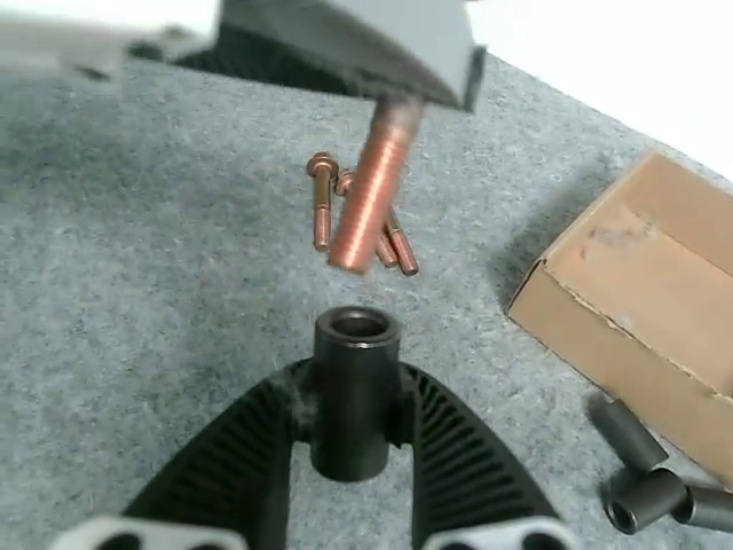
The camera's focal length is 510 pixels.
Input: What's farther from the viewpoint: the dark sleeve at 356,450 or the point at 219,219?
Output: the point at 219,219
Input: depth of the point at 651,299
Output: 33.0 centimetres
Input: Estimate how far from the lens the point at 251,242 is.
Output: 30.7 centimetres
